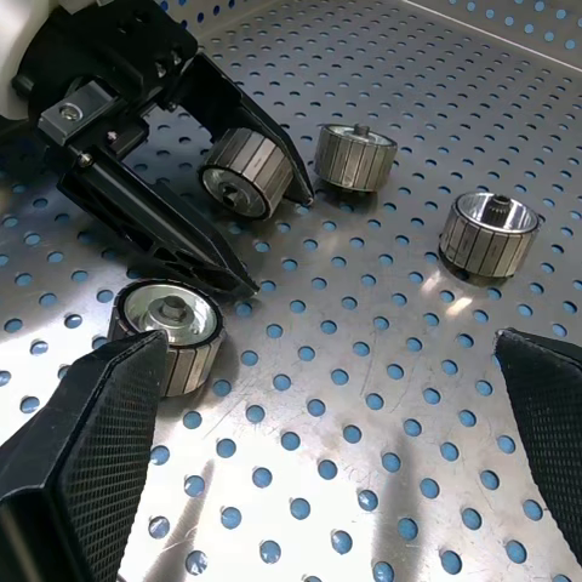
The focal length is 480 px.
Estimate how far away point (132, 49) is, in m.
0.158
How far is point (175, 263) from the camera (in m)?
0.179
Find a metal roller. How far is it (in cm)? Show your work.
Position in the image: (490, 230)
Edge pixels: (448, 218), (528, 250)
Span in pixels = √((528 − 448)² + (250 − 218)²) = 86 px
Real span ≈ 3.6 cm
Depth = focal length × real span / span in pixels = 480 × 3.6 / 86 = 20.1 cm
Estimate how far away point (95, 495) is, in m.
0.065
